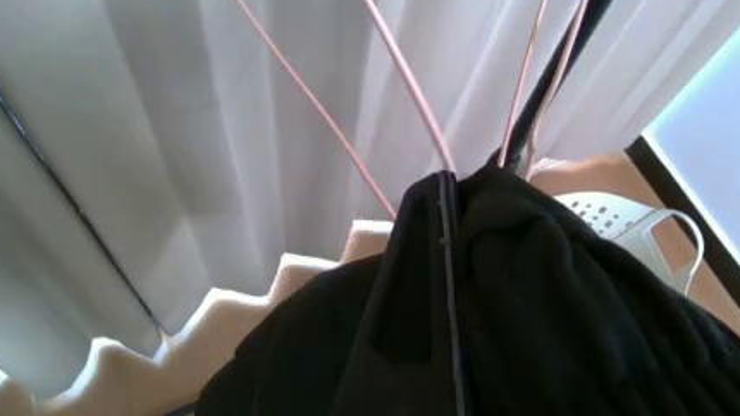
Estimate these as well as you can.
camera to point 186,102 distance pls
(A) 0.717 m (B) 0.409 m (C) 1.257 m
A

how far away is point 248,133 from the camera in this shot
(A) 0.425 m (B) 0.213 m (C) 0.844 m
C

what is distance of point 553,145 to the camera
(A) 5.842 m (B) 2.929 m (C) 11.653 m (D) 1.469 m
D

